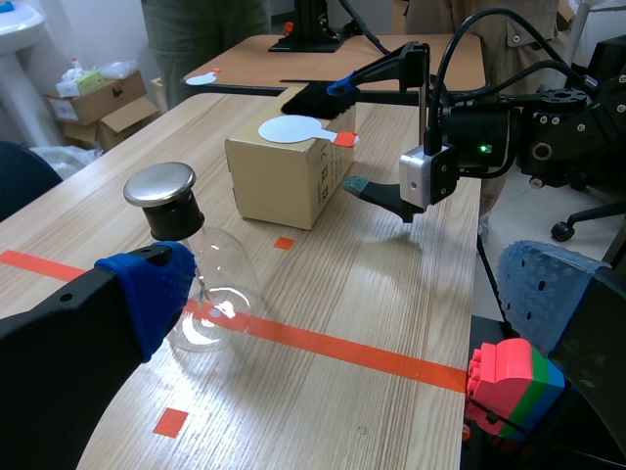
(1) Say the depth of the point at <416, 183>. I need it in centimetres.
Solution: Approximately 33.0 cm.
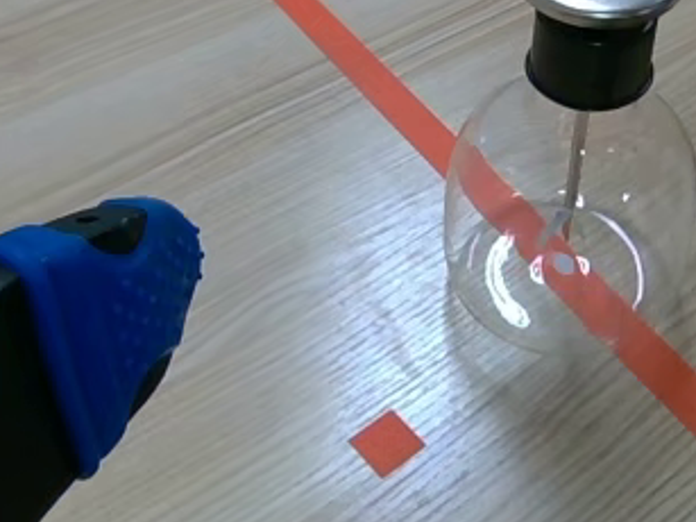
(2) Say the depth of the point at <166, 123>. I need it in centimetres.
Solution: Approximately 42.9 cm.
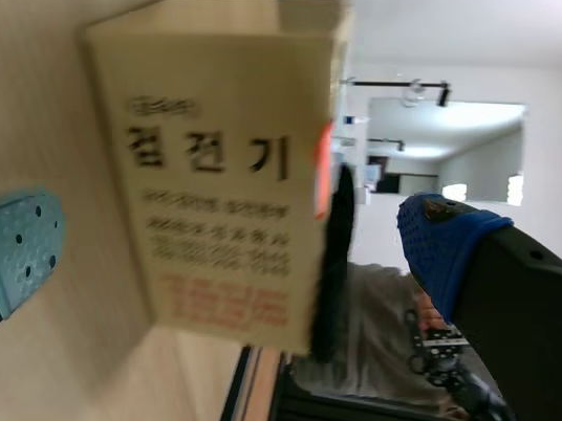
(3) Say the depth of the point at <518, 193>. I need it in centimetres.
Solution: Approximately 225.6 cm.
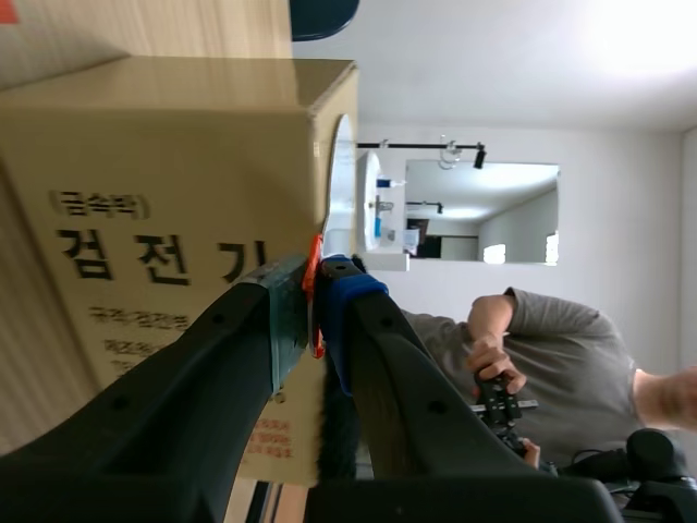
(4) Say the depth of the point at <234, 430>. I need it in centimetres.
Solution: Approximately 8.3 cm.
